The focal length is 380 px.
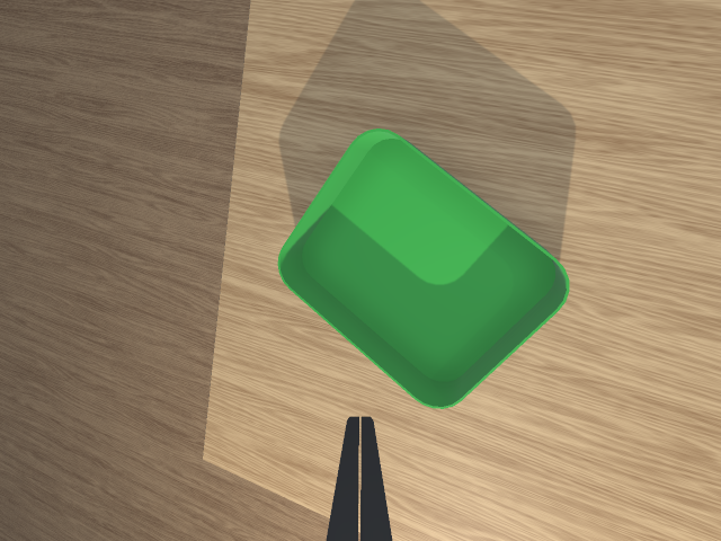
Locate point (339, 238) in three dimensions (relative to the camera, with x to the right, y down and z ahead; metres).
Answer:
(-0.028, -0.043, 0.503)

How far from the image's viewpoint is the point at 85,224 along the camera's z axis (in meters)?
1.79

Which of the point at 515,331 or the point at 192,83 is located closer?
the point at 515,331

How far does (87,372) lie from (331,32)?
2240 millimetres

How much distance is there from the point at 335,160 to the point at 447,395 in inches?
12.81

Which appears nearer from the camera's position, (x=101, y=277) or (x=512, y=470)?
(x=512, y=470)

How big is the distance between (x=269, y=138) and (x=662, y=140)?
446 millimetres

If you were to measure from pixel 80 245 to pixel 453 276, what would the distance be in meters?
2.00

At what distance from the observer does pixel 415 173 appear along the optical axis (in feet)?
1.50

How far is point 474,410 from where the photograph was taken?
0.50 metres

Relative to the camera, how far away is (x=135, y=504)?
2.09 m

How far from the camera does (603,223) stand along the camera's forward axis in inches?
16.14

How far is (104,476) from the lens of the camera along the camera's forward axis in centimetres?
212.8

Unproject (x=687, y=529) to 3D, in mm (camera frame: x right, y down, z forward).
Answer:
(386, 305, 446)

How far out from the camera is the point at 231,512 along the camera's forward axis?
1.88 m

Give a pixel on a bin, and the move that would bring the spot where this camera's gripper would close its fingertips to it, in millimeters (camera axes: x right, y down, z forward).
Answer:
(419, 271), offset (75, -51, 350)

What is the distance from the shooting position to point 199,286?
165.5 centimetres

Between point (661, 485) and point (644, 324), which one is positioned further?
point (661, 485)
